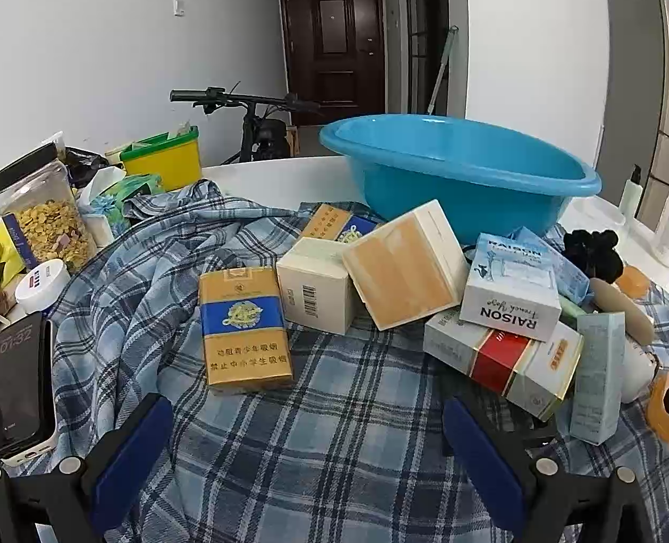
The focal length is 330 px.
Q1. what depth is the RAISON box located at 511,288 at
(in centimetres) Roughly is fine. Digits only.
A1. 16

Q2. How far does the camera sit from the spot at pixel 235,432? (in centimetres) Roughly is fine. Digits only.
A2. 17

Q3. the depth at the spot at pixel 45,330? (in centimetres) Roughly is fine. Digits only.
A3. 21

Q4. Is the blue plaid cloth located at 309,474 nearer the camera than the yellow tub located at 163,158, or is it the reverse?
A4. blue plaid cloth

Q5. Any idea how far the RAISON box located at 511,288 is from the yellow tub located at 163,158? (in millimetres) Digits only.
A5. 508

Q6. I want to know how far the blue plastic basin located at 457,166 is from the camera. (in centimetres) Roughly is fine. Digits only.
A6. 23

